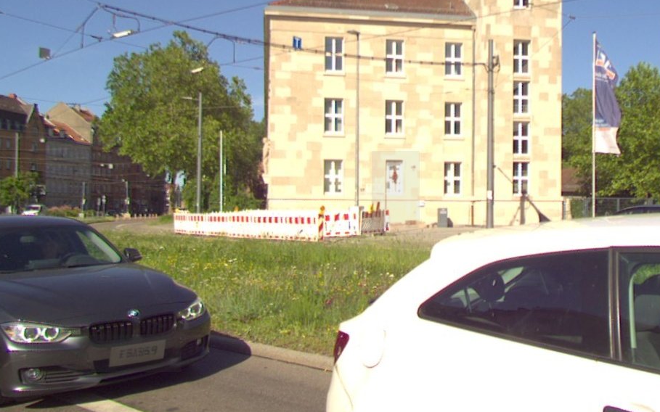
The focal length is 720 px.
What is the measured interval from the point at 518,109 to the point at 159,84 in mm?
40584

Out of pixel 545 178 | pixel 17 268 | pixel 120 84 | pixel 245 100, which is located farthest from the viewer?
pixel 245 100

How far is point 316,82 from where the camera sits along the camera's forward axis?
42182mm

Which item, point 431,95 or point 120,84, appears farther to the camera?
point 120,84

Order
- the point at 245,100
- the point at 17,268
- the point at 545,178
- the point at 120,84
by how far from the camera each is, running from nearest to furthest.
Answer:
the point at 17,268
the point at 545,178
the point at 120,84
the point at 245,100

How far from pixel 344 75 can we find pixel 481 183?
33.1 feet

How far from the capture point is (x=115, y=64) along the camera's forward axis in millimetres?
68493

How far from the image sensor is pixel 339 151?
42.2m

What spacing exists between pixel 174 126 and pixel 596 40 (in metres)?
51.0

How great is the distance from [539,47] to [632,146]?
25.2m

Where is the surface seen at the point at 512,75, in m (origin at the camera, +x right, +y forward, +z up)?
(10.80, 41.96, 7.49)

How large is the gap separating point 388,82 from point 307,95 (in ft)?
15.8

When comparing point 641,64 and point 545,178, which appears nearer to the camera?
point 545,178

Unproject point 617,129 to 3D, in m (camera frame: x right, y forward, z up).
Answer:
(9.80, 23.97, 2.54)

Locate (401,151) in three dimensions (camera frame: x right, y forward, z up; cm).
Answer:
(426, 4258, 310)

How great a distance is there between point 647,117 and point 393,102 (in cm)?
3810

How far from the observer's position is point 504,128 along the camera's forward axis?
41.6 m

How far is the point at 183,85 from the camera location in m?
67.2

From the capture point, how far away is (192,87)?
65257 mm

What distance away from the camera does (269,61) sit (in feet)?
163

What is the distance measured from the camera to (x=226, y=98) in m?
69.8

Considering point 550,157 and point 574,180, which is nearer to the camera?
point 550,157

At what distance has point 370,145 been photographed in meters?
42.4
